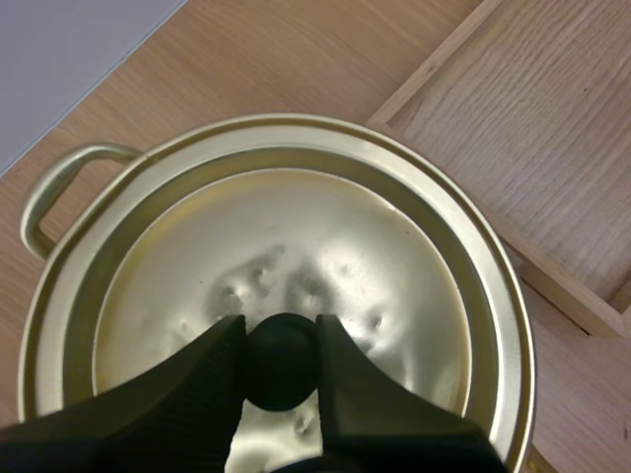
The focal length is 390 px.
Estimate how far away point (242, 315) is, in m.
0.127
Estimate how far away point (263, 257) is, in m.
0.142
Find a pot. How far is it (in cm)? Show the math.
Pixel: (261, 216)
Edges: (35, 254), (523, 304)
Apparent span = sqrt((523 - 35)^2 + (304 - 254)^2) = 491 px
True span ≈ 16.8 cm
Depth = focal length * true span / apparent span = 390 * 16.8 / 491 = 13.3 cm
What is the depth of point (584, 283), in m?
0.194
